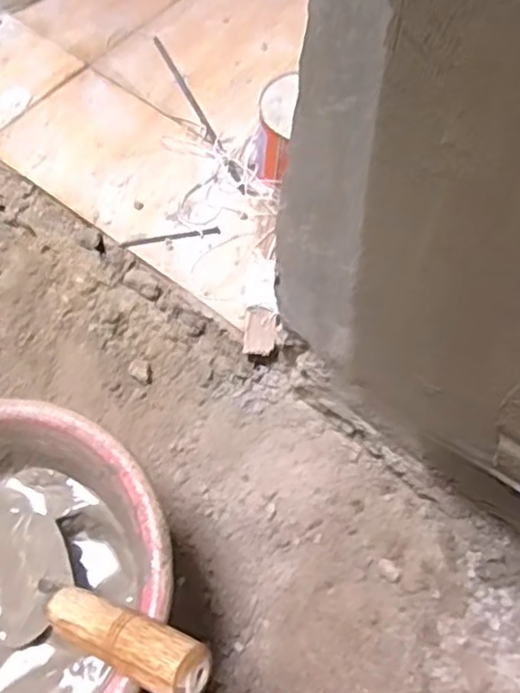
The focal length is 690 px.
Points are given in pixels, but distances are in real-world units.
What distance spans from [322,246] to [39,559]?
0.297 metres

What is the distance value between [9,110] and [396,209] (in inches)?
23.81

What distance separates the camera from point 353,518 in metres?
0.610

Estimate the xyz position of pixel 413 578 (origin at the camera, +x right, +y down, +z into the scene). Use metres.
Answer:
(0.130, 0.198, 0.591)

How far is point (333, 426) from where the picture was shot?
0.635 meters

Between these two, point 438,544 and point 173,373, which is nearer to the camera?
point 438,544

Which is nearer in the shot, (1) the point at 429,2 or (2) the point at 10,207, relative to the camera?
(1) the point at 429,2

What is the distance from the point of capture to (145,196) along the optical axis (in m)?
0.749

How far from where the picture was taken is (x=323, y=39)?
347 millimetres

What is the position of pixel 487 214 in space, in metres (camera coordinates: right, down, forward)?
(0.113, -0.066, 0.354)

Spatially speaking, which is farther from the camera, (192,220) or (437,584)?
(192,220)

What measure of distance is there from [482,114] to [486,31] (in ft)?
0.123

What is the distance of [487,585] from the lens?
22.89 inches

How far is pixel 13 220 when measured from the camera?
2.486ft

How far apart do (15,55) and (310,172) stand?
61.8 centimetres

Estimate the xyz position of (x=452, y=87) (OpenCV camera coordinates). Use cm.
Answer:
(8.5, -11.5, 31.8)

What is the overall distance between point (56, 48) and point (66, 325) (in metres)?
0.395

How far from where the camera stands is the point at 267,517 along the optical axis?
1.995 feet

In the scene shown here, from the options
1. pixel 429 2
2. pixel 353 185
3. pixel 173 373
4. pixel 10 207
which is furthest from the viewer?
pixel 10 207

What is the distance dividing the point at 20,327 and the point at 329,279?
365 mm

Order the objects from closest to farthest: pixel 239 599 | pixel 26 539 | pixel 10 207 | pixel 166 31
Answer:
pixel 26 539
pixel 239 599
pixel 10 207
pixel 166 31

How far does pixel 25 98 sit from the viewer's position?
0.828m

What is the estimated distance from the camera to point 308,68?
0.369m
